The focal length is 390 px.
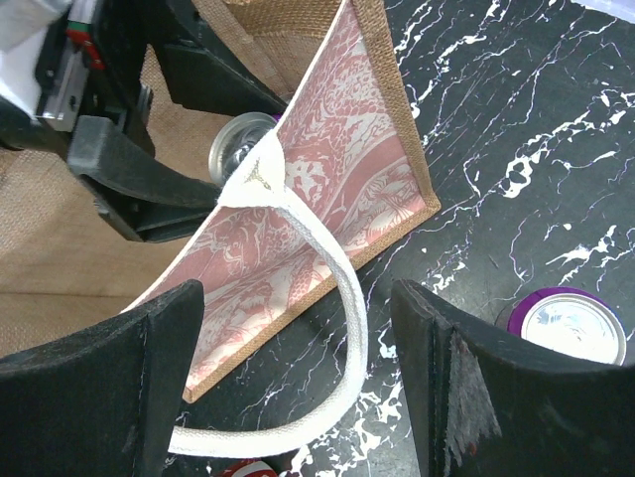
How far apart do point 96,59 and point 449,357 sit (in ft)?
0.561

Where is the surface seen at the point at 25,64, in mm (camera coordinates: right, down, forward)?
(-98, -60, 130)

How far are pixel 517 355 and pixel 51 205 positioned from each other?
32.0 centimetres

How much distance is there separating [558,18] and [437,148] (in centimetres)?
17.6

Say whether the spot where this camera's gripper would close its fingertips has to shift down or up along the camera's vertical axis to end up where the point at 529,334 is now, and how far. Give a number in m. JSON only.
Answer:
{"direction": "down", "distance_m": 0.040}

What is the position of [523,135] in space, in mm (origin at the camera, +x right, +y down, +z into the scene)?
(198, -103, 374)

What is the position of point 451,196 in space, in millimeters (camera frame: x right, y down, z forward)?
(132, -45, 384)

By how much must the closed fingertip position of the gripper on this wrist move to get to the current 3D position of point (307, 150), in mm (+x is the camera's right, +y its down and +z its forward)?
(2, -64, 54)

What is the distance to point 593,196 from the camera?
34.3cm

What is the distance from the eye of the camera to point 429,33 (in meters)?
0.430

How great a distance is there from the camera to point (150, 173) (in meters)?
0.167

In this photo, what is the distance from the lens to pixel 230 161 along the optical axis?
0.233 meters

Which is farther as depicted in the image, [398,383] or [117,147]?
[398,383]

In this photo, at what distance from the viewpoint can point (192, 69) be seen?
214mm

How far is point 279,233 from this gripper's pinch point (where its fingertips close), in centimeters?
10.0

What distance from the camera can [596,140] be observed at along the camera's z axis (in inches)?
13.87

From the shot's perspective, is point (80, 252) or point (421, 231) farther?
point (421, 231)

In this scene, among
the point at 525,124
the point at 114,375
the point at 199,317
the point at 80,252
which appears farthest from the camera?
the point at 525,124

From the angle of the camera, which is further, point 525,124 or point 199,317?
point 525,124

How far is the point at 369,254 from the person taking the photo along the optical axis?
0.391 meters

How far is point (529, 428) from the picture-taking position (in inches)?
2.41

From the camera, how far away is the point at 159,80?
279 millimetres

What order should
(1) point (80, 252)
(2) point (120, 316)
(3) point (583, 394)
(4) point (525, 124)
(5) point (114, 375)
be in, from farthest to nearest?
1. (4) point (525, 124)
2. (1) point (80, 252)
3. (2) point (120, 316)
4. (5) point (114, 375)
5. (3) point (583, 394)

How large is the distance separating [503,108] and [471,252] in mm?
149

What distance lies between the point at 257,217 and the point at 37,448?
0.159 m

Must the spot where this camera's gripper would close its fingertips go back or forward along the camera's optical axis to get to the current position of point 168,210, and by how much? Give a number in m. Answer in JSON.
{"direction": "forward", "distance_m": 0.060}

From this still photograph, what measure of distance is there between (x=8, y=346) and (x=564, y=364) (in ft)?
1.013
